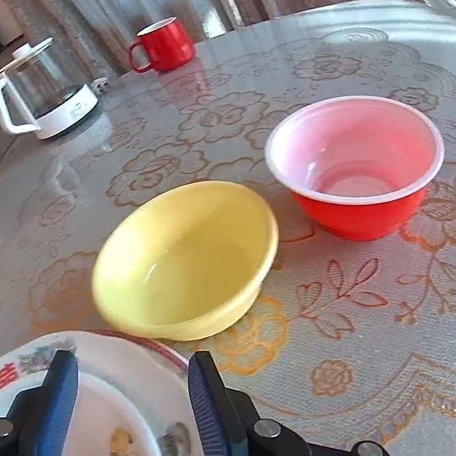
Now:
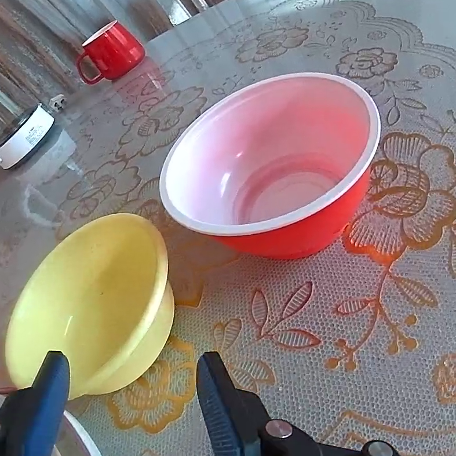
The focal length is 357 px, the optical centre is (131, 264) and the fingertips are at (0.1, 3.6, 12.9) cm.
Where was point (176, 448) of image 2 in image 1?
[270, 387]
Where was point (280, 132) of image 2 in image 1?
[354, 140]
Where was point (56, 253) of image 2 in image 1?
[147, 209]
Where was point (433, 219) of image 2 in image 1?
out of view
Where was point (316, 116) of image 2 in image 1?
[385, 133]
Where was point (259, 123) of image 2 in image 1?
[339, 129]
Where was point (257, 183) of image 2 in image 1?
[329, 177]
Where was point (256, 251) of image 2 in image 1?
[340, 229]
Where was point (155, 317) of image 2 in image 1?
[266, 268]
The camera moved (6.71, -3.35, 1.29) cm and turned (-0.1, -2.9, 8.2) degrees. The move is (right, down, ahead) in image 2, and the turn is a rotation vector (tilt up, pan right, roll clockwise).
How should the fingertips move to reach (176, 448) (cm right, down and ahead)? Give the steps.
Match in image 1: (270, 387)
Lens distortion: too large to triangulate
Depth by eye ≈ 14.9 cm
Right of the camera ≈ 2.1 cm
Down from the camera ≈ 8.5 cm
From the fingertips = (right, down, depth) - fingertips = (2.1, 8.5, 14.9) - (0.1, 3.6, 12.9) = (2.0, 4.9, 2.0) cm
If I closed now, would that point be between the fingertips? no
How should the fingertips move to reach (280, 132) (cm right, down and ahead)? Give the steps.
Match in image 1: (354, 140)
Lens distortion: too large to triangulate
Depth by eye ≈ 18.5 cm
Right of the camera ≈ 8.7 cm
Down from the camera ≈ -7.7 cm
From the fingertips = (right, down, depth) - fingertips = (8.7, -7.7, 18.5) - (0.1, 3.6, 12.9) = (8.6, -11.3, 5.6) cm
If I closed now, would that point be between the fingertips? no
